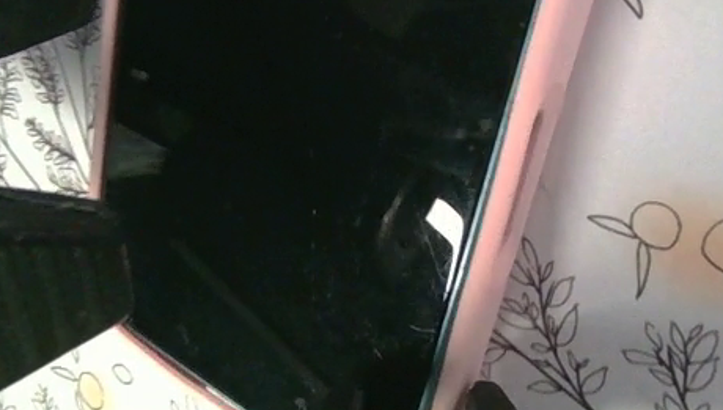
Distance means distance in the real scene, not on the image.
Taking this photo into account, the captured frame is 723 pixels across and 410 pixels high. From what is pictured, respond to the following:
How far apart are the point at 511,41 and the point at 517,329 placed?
0.135ft

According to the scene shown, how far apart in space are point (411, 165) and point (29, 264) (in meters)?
0.044

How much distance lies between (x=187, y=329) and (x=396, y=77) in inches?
2.32

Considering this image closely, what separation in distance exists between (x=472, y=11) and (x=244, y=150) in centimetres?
4.1

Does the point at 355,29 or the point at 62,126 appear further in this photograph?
the point at 62,126

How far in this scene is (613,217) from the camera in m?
0.084

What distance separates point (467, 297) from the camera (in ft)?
0.277

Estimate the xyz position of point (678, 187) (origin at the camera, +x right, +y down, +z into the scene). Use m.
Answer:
(0.038, -0.002, 0.079)

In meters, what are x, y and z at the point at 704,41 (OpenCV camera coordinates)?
(0.039, -0.019, 0.074)

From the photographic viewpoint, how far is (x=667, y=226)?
0.080 metres

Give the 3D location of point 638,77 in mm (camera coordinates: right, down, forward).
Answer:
(34, -15, 79)

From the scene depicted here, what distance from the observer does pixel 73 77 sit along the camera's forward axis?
0.140 metres

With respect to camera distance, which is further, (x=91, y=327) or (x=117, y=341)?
(x=117, y=341)

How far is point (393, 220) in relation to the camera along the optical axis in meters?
0.088

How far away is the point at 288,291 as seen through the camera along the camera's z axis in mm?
101

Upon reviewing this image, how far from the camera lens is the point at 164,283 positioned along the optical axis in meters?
0.117

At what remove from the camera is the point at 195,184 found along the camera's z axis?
10.7 cm

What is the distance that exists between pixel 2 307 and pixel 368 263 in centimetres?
4.3

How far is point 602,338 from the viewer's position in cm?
8.7

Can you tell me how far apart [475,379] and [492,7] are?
49mm

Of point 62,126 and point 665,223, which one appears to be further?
point 62,126
